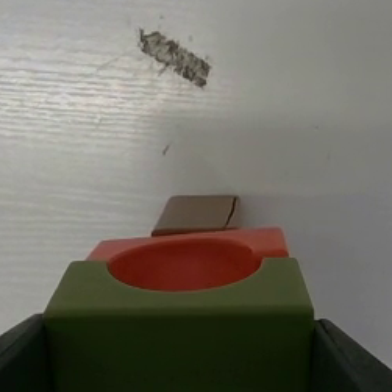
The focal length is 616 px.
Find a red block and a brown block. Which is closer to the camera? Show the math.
Red block: at (191, 256), depth: about 17.1 cm
Brown block: at (194, 211), depth: about 23.3 cm
Depths: 17.1 < 23.3
Closer: red block
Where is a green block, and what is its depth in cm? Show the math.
Position in the image: (161, 322)
Opposite edges: (47, 341), (312, 337)
Apparent size = sqrt((312 - 47)^2 + (341 - 337)^2) = 265 px
True size: about 5.8 cm
Distance from the camera = focal length * true size / apparent size = 616 * 5.8 / 265 = 13.5 cm
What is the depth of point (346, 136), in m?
0.245
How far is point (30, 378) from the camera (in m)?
0.125
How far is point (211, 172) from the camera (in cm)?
25.1
